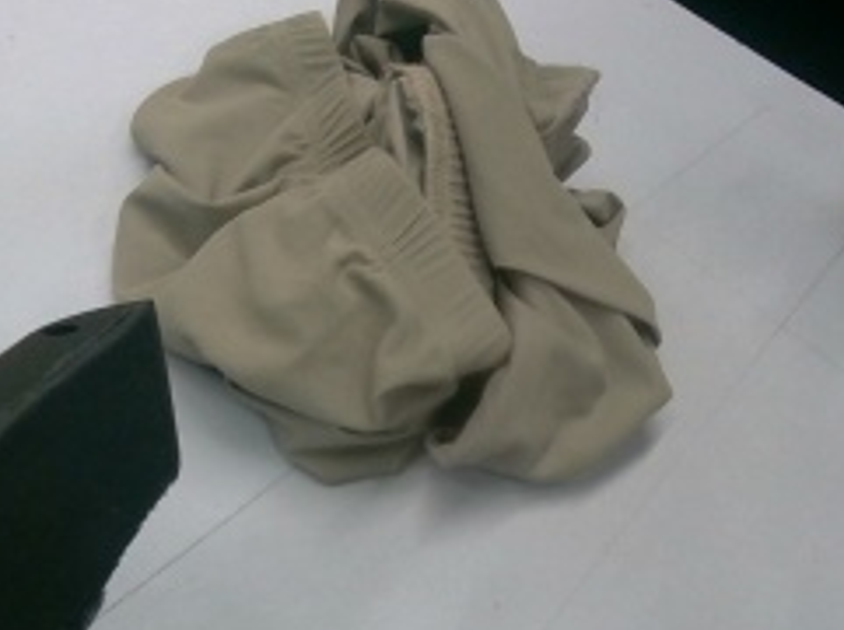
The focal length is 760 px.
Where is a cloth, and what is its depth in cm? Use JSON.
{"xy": [365, 253], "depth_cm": 23.5}
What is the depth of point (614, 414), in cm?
26.6
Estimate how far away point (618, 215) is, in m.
0.329
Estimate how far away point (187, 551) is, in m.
0.213
